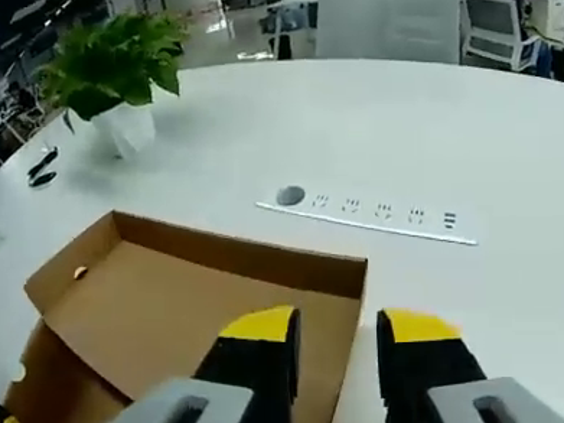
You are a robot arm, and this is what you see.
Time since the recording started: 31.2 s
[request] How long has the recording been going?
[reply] 31.2 seconds
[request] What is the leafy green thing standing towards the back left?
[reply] It is a plant in a white pot.
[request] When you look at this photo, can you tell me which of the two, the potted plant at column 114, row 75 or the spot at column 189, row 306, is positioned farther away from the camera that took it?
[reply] the potted plant
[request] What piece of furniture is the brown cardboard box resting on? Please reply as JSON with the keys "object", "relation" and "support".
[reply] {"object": "brown cardboard box", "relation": "on", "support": "white table"}
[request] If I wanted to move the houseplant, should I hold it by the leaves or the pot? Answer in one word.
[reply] Pot
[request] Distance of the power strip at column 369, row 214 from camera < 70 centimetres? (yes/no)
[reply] yes
